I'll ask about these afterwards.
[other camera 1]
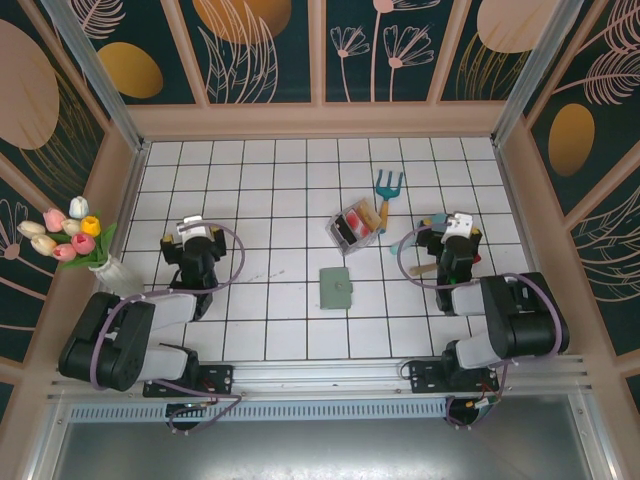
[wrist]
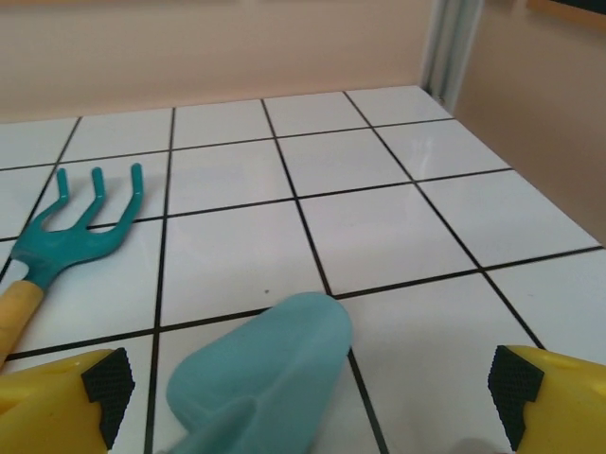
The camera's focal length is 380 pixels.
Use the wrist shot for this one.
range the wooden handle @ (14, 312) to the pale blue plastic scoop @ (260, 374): 13.8 centimetres
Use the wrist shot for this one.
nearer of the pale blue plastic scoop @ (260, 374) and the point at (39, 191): the pale blue plastic scoop @ (260, 374)
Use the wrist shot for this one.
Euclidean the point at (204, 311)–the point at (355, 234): 11.5 centimetres
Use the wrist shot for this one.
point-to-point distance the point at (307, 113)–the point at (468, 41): 22.2 centimetres
